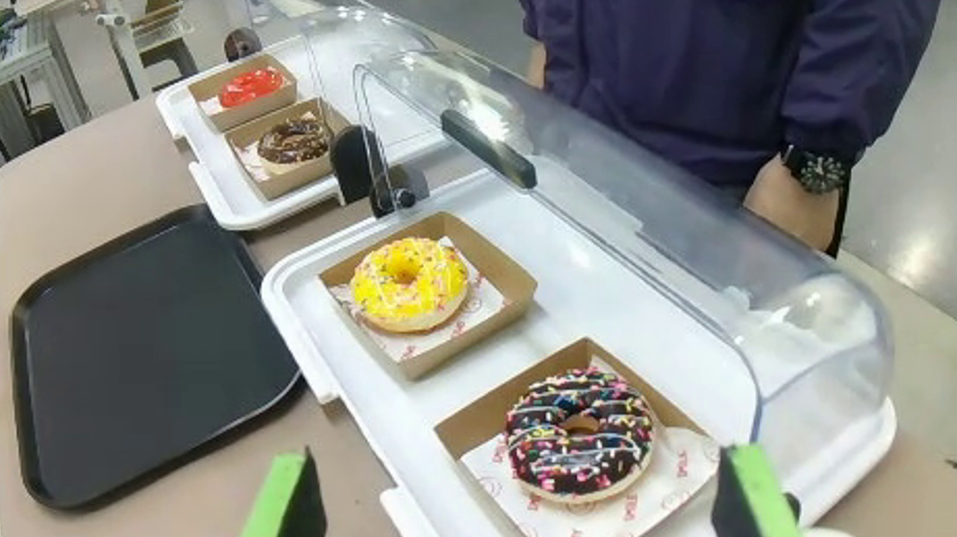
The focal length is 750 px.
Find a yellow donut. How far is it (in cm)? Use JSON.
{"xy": [412, 285], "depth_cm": 58.5}
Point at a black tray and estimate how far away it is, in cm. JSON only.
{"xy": [148, 347], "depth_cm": 62.4}
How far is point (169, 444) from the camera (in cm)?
53.0
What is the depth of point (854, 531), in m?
0.392
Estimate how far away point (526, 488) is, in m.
0.441
